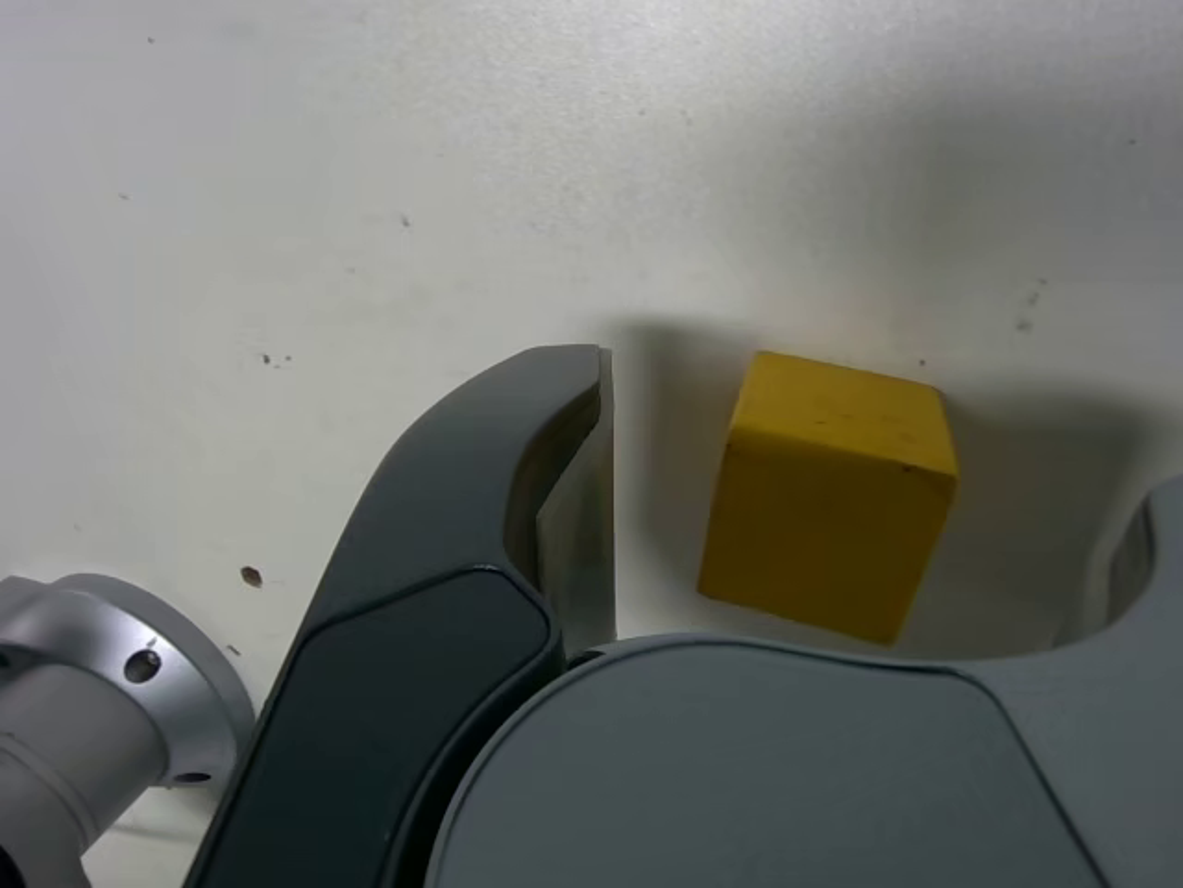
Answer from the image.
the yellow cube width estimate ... 3.8 cm
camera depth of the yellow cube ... 12.2 cm
